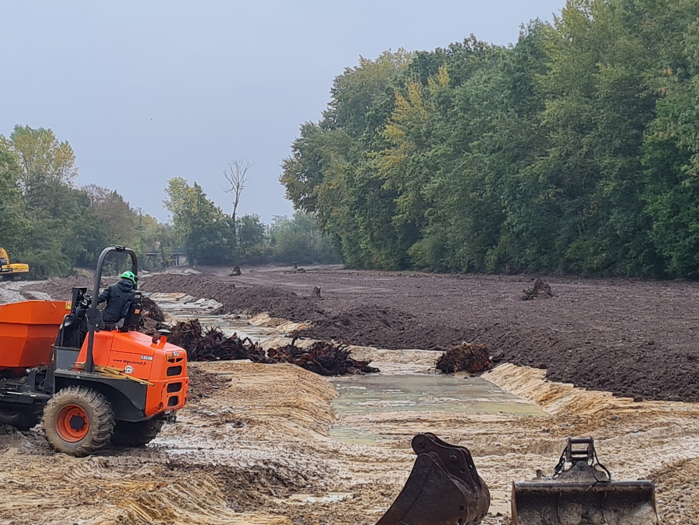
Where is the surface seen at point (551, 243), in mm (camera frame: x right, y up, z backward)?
(11509, 1108, -55835)

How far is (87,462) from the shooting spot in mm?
10104

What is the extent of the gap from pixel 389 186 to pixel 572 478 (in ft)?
228

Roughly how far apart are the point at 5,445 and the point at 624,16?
45.2 metres

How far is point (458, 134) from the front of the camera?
64.7 meters

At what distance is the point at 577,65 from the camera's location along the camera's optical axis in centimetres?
5149

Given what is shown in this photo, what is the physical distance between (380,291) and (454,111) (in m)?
24.6

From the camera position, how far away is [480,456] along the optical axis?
38.4 ft

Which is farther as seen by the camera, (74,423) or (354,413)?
(354,413)

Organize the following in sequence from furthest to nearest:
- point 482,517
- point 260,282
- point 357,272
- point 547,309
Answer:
point 357,272 > point 260,282 > point 547,309 > point 482,517

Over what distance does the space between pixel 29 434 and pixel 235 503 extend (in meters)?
3.80

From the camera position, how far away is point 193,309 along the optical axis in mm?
47320

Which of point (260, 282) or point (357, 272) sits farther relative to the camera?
point (357, 272)

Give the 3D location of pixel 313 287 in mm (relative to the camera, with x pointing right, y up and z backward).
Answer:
(-1968, -1378, -52571)

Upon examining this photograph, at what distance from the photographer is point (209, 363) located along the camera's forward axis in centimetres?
2164

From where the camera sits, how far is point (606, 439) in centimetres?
1230

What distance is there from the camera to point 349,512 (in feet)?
28.7

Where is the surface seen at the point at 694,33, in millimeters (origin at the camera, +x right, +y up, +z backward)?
(15024, 9991, -42847)

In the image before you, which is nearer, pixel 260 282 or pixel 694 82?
pixel 694 82

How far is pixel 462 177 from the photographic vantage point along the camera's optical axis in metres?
62.1

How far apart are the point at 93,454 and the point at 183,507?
2357mm

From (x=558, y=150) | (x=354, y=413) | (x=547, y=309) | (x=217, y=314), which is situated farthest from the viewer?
(x=558, y=150)

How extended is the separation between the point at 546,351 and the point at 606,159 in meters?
29.2
